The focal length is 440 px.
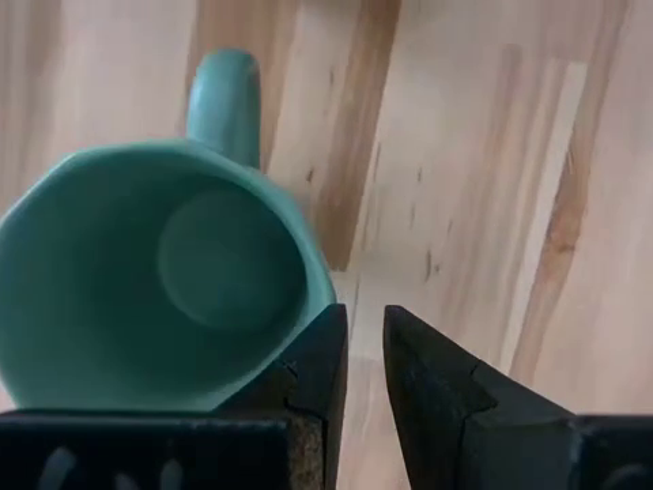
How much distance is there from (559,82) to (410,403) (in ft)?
0.588

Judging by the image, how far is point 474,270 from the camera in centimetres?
20.8

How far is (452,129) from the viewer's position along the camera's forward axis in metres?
0.200

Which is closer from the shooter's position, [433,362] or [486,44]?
[433,362]

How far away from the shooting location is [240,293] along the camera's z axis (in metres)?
0.200

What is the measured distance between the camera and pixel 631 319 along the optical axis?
0.696 feet

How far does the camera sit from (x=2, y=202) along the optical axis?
20.3 cm

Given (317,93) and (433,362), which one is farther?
(317,93)

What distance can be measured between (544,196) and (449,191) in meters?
0.045

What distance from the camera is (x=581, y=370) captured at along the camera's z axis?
0.215m

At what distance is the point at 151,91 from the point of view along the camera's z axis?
7.76 inches

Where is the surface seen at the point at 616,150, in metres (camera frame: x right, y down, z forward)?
(0.135, -0.044, 0.202)

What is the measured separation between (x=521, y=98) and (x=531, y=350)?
120 mm

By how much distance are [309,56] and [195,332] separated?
131 mm

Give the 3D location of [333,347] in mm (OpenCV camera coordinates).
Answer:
(1, 19, 79)

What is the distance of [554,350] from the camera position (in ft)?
0.701
